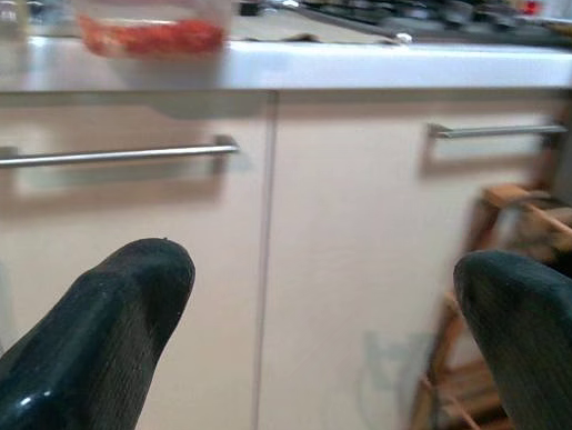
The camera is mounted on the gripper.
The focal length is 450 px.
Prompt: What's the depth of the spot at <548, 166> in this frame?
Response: Around 22.9 inches

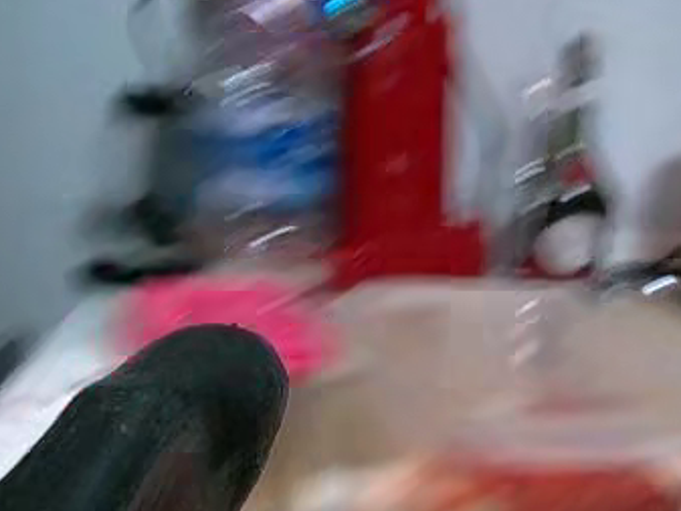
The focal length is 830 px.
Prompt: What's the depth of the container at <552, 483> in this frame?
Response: Around 11.2 inches

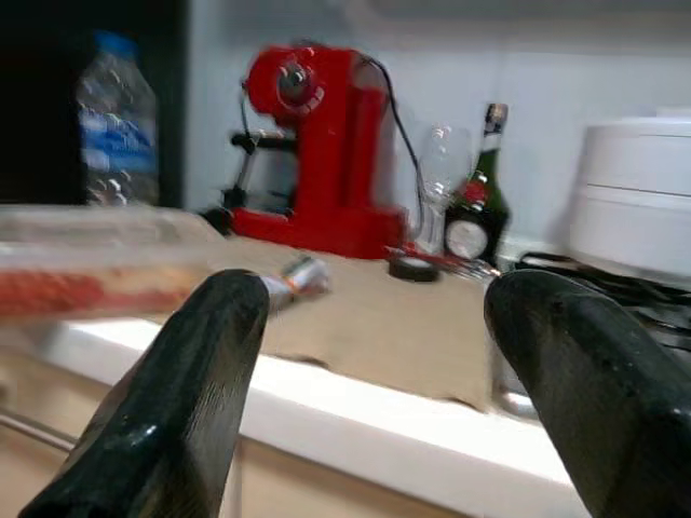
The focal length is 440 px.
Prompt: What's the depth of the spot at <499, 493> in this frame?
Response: Around 8.7 inches

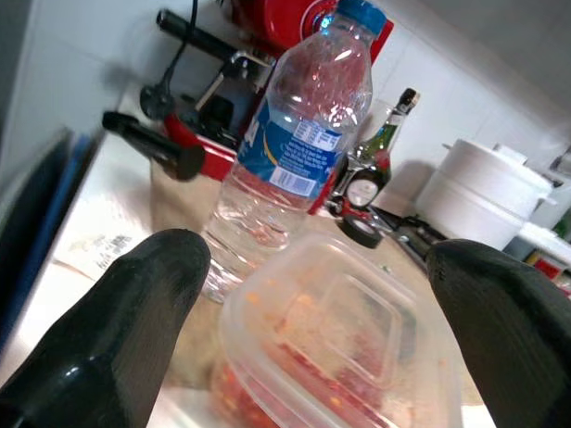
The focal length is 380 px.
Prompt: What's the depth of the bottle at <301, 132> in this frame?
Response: Around 8.6 inches

